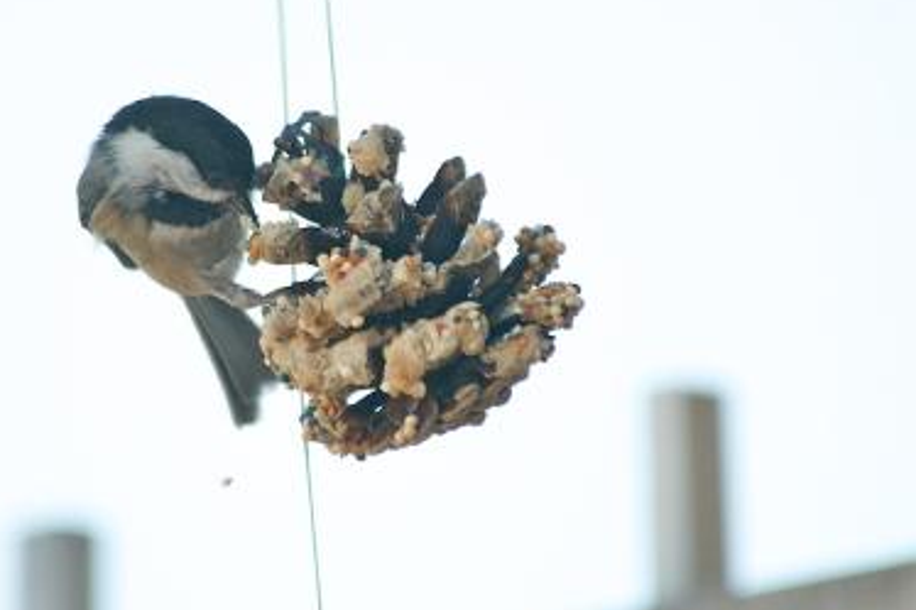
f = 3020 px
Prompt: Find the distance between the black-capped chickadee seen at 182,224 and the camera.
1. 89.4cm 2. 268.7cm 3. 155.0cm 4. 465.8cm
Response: 1

